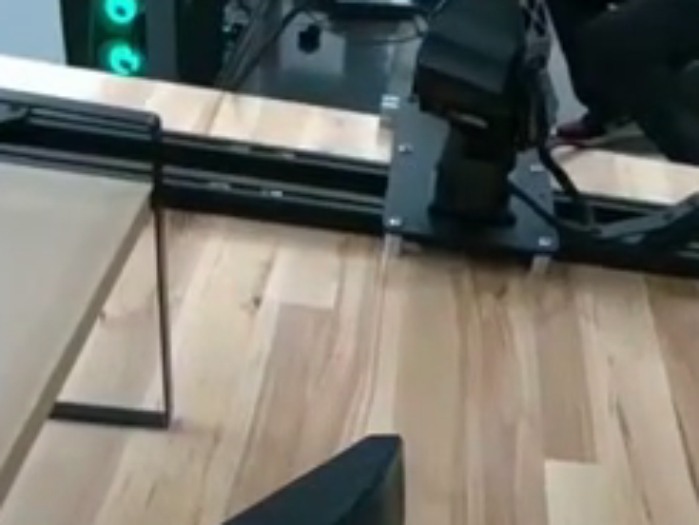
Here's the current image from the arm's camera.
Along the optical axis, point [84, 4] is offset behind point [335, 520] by 85.9 inches.
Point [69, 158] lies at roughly 28.4 inches from the camera.
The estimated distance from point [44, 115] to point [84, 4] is 64.0 inches.
